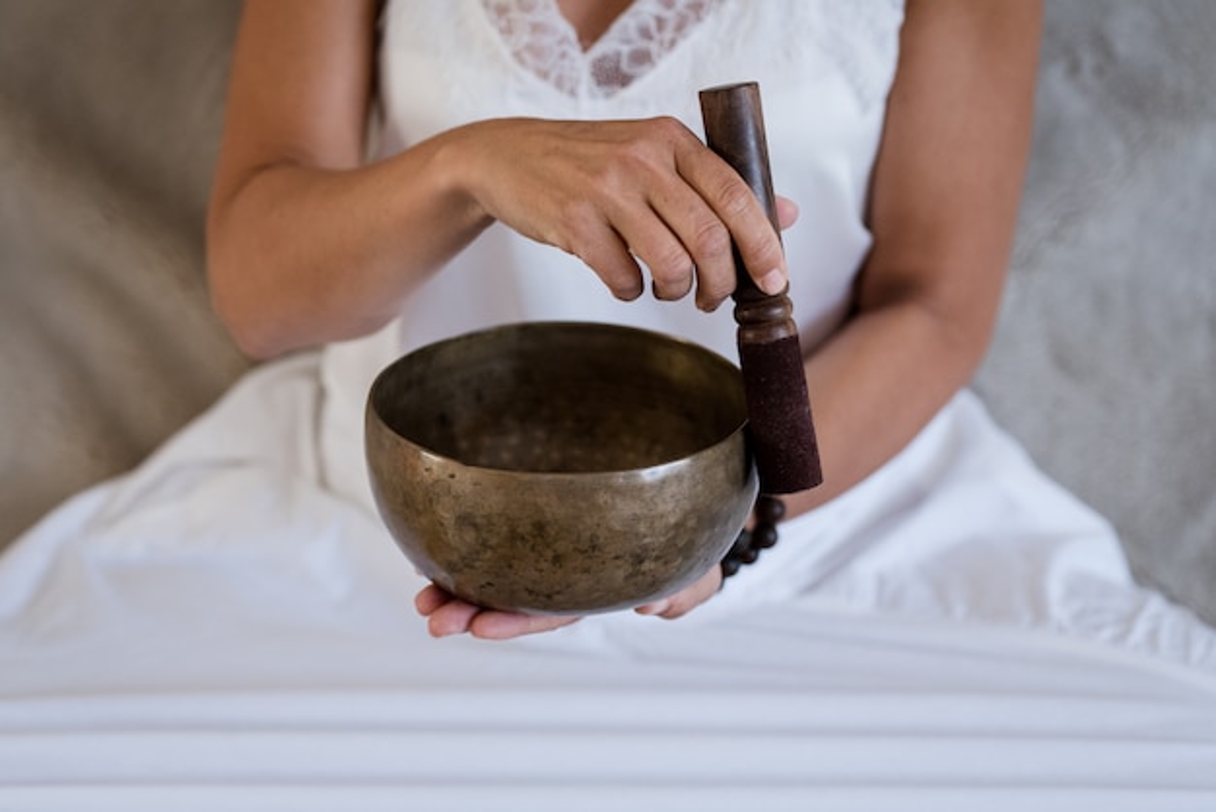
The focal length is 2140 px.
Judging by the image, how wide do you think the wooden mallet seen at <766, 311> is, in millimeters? 25
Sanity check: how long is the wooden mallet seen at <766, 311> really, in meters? 0.182
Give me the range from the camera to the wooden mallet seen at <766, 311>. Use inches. 37.4
